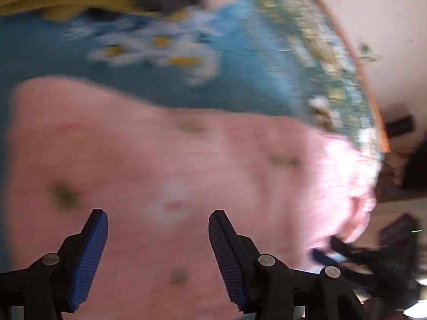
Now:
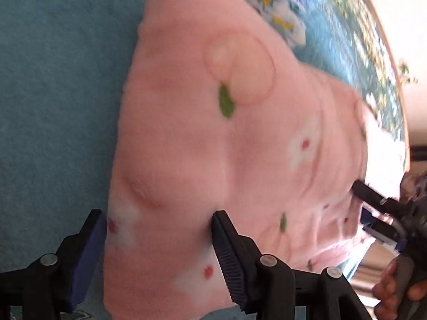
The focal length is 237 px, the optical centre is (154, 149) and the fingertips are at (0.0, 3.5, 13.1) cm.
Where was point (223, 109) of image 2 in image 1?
[65, 203]
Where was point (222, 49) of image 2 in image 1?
[57, 150]
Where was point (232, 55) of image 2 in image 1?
[65, 153]
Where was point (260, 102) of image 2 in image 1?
[98, 187]
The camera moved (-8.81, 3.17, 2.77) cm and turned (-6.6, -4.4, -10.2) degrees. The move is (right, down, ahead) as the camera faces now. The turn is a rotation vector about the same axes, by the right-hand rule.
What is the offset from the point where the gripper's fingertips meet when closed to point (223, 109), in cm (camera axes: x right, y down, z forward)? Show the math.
In image 1: (65, 203)
Lens distortion: too large to triangulate
Depth by eye ≈ 11.5 cm
Right of the camera ≈ 3.5 cm
Down from the camera ≈ -2.0 cm
From the fingertips = (right, down, depth) - fingertips = (3.5, -2.0, 11.5) - (0.0, 3.5, 13.1) = (3.5, -5.5, -1.6) cm
Would closing now pinch that exact spot? no
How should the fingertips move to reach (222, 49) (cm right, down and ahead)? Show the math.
In image 1: (57, 150)
Lens distortion: too large to triangulate
Depth by eye ≈ 11.4 cm
Right of the camera ≈ 3.6 cm
Down from the camera ≈ -5.3 cm
From the fingertips = (right, down, depth) - fingertips = (3.6, -5.3, 11.4) - (0.0, 3.5, 13.1) = (3.6, -8.8, -1.7) cm
Would closing now pinch that exact spot? no
